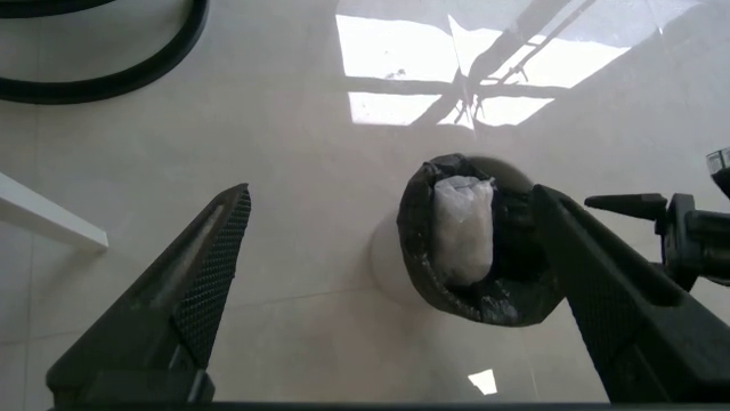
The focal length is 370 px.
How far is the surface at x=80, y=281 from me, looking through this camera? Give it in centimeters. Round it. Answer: around 59 centimeters
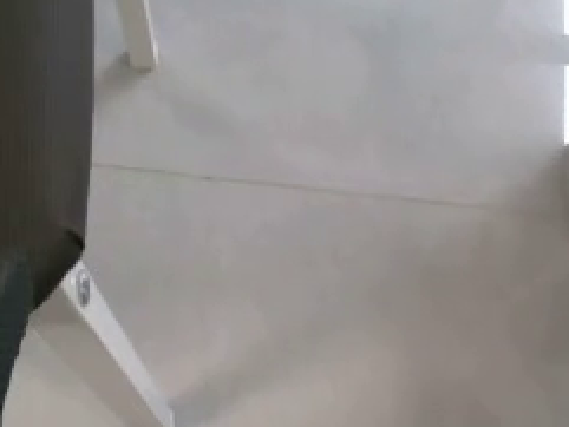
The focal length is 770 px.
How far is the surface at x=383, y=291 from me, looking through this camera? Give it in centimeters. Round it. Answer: around 75 centimeters
